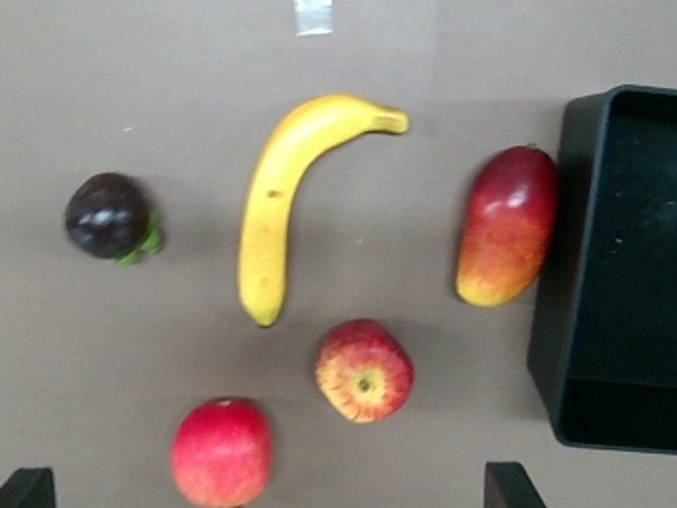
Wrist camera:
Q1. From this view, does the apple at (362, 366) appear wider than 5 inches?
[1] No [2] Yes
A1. 1

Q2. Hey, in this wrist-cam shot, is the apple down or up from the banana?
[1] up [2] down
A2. 2

